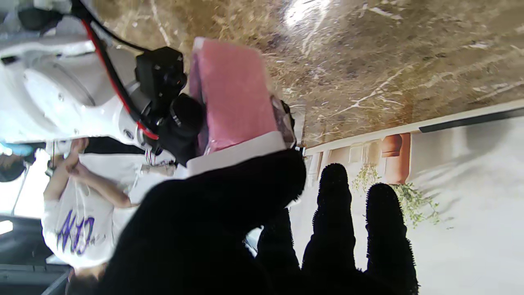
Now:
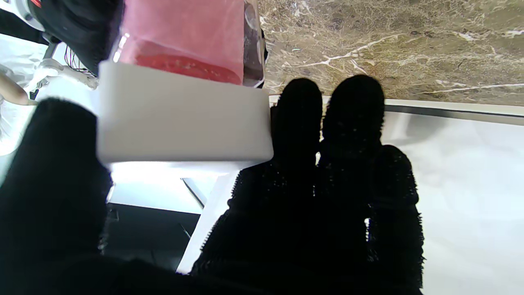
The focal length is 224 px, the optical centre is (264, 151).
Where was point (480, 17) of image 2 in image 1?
[481, 27]
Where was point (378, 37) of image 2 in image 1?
[394, 72]
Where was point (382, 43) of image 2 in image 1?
[401, 75]
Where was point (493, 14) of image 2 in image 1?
[493, 22]
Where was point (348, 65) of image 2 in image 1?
[377, 101]
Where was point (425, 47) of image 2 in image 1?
[444, 66]
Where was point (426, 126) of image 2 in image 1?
[488, 134]
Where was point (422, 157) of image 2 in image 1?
[496, 168]
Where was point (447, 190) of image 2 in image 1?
out of view
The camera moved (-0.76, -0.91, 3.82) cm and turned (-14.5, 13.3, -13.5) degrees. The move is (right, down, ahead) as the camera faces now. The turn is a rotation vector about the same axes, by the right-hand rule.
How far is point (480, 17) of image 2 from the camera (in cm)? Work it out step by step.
In image 1: (481, 27)
Lens distortion: too large to triangulate
Estimated depth ≈ 24.5 cm
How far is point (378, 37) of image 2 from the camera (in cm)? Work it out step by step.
In image 1: (394, 72)
Lens distortion: small
With the camera's turn undone = (394, 72) rotated by (14.5, -13.3, 13.5) degrees = (362, 43)
Parallax in x = 362 − 378 = -16 px
Pixels from centre = 362 − 264 = 98 px
Depth = (focal length × move right − pixels from centre × move ahead) ÷ parallax = (224 × (-0.76) − 98 × 3.82) ÷ (-16) = (-170.24 − 374.36) ÷ (-16) = -544.6 ÷ (-16) = 34.0 cm
